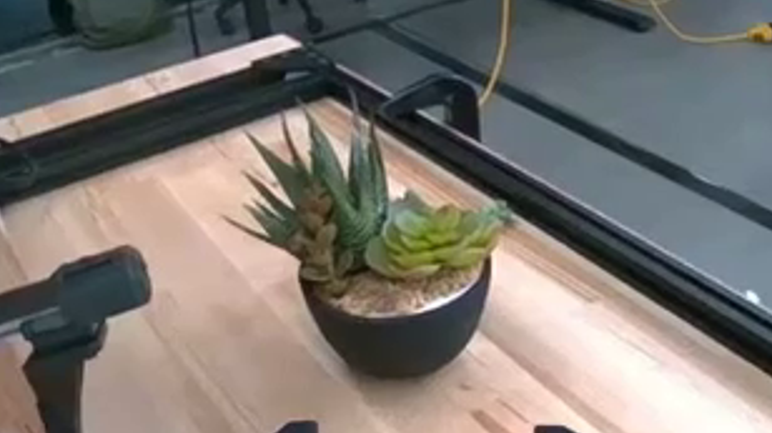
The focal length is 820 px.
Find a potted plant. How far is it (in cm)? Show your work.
Position in the image: (392, 254)
Edge pixels: (246, 176), (477, 317)
Span in the image = √((477 - 246)² + (317 - 176)²) = 271 px
True span ≈ 14.5 cm
Depth = focal length × true span / span in the image = 820 × 14.5 / 271 = 43.9 cm
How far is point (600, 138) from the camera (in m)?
2.456
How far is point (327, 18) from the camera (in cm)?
344.4
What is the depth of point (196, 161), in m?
0.676
